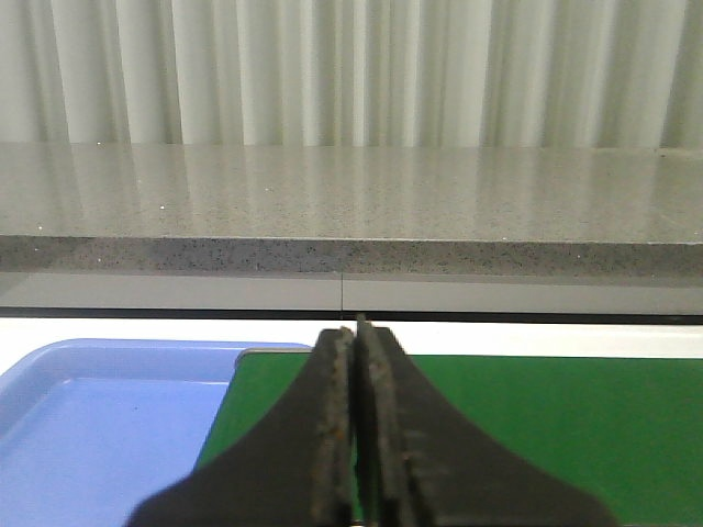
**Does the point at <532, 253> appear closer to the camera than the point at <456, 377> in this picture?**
nope

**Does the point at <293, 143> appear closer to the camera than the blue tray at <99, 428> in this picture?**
nope

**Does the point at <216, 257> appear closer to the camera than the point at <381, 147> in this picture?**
yep

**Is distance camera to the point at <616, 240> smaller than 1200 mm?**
yep

